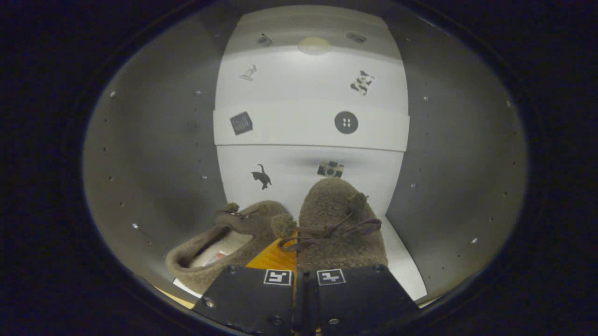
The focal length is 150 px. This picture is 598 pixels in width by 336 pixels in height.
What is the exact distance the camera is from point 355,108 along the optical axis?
0.690ft

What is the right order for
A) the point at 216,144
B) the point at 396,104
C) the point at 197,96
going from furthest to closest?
1. the point at 216,144
2. the point at 396,104
3. the point at 197,96

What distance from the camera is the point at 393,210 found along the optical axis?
257mm

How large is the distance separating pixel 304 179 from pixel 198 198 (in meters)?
0.182

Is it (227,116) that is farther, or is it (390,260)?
(227,116)

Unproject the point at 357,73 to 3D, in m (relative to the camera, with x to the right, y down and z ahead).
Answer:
(0.088, -0.192, 0.188)

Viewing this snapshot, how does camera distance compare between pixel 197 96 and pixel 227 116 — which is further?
pixel 227 116

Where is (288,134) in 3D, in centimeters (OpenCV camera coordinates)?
(-2.4, -7.1, 23.0)

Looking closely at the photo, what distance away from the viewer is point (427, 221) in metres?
0.152

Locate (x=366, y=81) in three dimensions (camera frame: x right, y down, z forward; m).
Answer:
(0.104, -0.175, 0.193)

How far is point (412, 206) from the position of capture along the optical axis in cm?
19.9

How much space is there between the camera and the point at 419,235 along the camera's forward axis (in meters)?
0.161

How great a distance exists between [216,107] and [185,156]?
119 mm

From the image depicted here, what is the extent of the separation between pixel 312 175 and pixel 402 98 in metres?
0.229

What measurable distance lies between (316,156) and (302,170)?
1.34 inches

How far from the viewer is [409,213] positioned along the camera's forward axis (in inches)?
8.02

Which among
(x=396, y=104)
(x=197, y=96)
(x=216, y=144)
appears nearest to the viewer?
(x=197, y=96)

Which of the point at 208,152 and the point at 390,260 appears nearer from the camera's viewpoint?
the point at 390,260

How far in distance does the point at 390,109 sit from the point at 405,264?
0.949 feet

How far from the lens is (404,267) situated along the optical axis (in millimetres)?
149

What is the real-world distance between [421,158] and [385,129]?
81 mm

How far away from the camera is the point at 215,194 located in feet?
0.813

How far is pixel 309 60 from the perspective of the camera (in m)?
0.185
